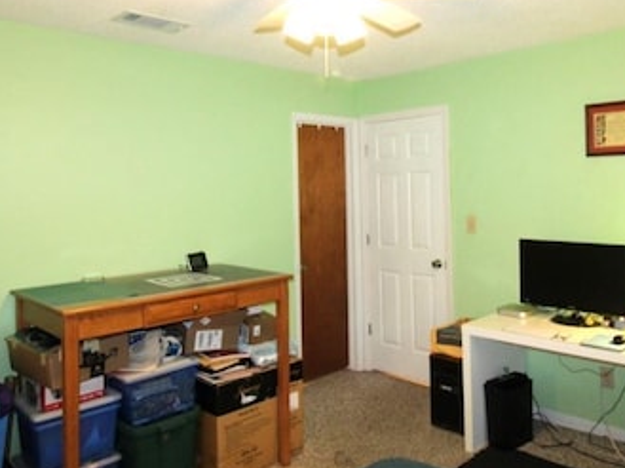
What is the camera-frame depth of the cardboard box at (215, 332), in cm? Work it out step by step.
Edges: (183, 335), (241, 330)
True size parallel to the image plane ≈ 31.7 cm
Size in the image = √((241 − 183)² + (335 − 330)²) = 58 px
Focal length ≈ 560 px
Depth = focal length × true size / size in the image = 560 × 31.7 / 58 = 306.1 cm
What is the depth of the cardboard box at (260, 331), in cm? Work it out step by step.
Edges: (257, 310), (257, 345)
True size parallel to the image plane ≈ 19.7 cm
Size in the image = 345 − 310 = 35 px
Depth = focal length × true size / size in the image = 560 × 19.7 / 35 = 315.2 cm
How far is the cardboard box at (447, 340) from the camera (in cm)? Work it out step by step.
Edges: (460, 318), (460, 358)
True size parallel to the image plane ≈ 25.7 cm
Size in the image = 358 − 318 = 40 px
Depth = focal length × true size / size in the image = 560 × 25.7 / 40 = 359.8 cm
